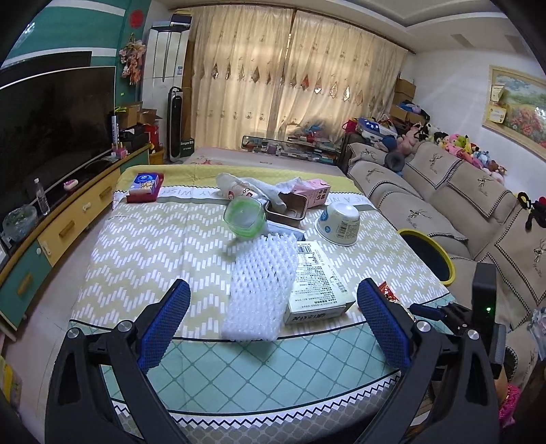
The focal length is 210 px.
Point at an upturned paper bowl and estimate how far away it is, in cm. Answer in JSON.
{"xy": [338, 220], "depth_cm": 37.5}
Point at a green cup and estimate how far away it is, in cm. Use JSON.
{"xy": [244, 217], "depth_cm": 29.9}
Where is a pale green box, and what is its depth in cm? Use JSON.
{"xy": [315, 283], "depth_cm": 25.9}
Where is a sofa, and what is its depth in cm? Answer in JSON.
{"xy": [443, 204], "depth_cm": 140.5}
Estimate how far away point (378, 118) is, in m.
2.59
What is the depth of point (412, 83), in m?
2.11
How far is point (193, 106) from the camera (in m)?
2.52
